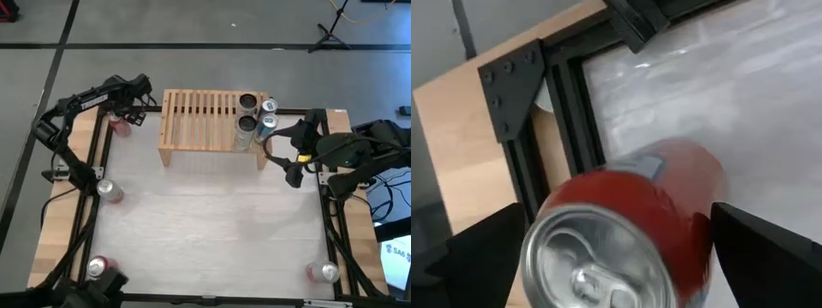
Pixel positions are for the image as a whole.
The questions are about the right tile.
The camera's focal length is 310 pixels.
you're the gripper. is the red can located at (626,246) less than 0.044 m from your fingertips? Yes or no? Yes.
